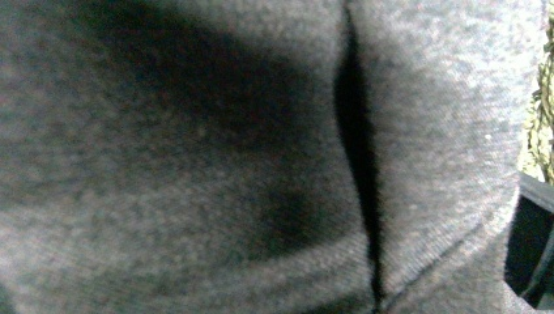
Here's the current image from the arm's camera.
Query: Tell me the distance from the camera to the surface at (528, 170). Reply in plain English.
Result: The depth of the surface at (528, 170) is 5.8 inches.
Query: Find the depth of the surface at (537, 124). Reply in plain English.
Result: The depth of the surface at (537, 124) is 5.7 inches.
